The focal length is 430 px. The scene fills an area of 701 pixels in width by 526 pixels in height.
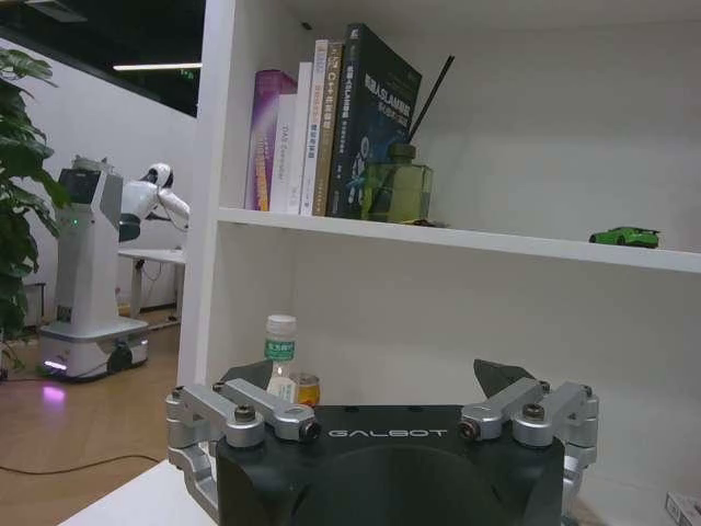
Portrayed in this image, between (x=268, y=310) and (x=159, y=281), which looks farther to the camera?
(x=159, y=281)

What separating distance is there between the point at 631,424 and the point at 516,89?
1.768 ft

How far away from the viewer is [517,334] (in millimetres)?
685

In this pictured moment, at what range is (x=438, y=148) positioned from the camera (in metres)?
0.71

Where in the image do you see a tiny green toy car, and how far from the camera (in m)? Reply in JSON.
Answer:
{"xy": [624, 236], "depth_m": 0.472}

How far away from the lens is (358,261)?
2.533 feet

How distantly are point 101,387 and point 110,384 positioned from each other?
68mm

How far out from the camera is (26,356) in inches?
116.01

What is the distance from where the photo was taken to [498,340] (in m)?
0.70

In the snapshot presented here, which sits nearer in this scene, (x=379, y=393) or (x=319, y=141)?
(x=319, y=141)

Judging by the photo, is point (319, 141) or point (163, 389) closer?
point (319, 141)

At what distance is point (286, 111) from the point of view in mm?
609

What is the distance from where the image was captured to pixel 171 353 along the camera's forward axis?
332.6 centimetres

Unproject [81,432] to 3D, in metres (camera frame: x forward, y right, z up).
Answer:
(2.051, -1.298, -0.790)

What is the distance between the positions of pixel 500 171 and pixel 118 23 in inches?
284.12

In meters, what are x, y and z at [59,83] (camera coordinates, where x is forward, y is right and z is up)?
(3.548, -2.426, 1.534)

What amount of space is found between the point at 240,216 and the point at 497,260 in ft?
1.33

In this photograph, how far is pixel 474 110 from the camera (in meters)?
0.69
